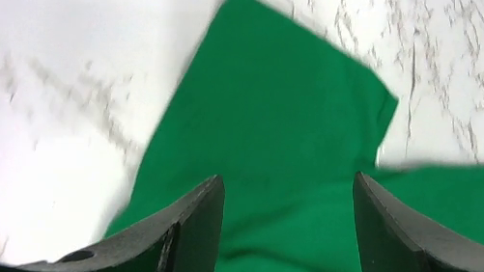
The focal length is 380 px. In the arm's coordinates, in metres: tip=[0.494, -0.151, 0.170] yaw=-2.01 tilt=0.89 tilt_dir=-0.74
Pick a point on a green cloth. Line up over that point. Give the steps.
Green cloth: at (272, 111)
Where the gripper would land: (221, 153)
Error right in the image ~ 0.040 m
Error up in the image ~ 0.032 m
Image right, in the arm's axes = (cos(yaw), sin(yaw)) = (cos(-2.01), sin(-2.01)) = (-0.425, -0.905)
Image up, in the arm's axes = (-sin(yaw), cos(yaw)) = (0.905, -0.425)
Move = error right * image right + error up * image up = 0.040 * (-0.425, -0.905) + 0.032 * (0.905, -0.425) = (0.012, -0.050) m
New position = tip + move = (0.494, -0.151) + (0.012, -0.050) = (0.506, -0.201) m
Length of the move = sqrt(0.012**2 + (-0.050)**2) = 0.051 m
Lined up to begin with (within 0.02 m)? 0.051 >= 0.02, so no
